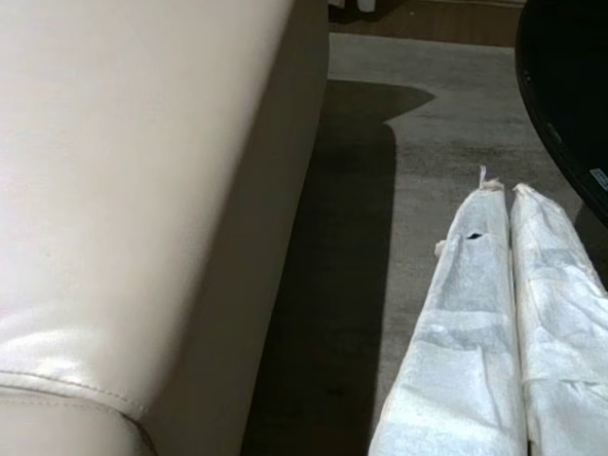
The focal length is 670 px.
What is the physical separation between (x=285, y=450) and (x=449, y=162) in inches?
24.69

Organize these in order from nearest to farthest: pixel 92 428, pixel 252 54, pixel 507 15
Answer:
pixel 92 428 < pixel 252 54 < pixel 507 15

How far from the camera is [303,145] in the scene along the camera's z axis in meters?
0.88

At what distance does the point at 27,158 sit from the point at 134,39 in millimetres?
175

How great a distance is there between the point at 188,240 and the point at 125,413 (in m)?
0.13

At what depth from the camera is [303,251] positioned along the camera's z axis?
107.8 cm

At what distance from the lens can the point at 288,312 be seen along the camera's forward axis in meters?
0.99

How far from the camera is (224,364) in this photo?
0.54 metres

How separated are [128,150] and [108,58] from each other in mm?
135

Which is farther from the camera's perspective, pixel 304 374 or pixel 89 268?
pixel 304 374

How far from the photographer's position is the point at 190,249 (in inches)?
18.90

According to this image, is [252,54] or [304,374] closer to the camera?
[252,54]

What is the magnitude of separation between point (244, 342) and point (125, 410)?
0.22 metres

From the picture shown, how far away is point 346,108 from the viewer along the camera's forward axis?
137.0 cm

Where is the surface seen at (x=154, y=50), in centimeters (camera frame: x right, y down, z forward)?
(-12.9, -15.9, 64.0)

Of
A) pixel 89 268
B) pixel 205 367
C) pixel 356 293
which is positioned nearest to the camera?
pixel 89 268

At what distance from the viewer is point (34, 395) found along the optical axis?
39.9cm

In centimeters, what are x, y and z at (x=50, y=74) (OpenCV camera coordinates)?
(-20.7, -12.9, 61.6)

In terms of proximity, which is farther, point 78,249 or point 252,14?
point 252,14

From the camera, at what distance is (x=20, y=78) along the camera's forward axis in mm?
612

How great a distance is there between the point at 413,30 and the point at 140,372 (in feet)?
4.45

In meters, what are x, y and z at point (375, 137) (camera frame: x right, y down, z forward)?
(0.140, -0.175, 1.292)

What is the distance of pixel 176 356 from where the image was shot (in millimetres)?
439
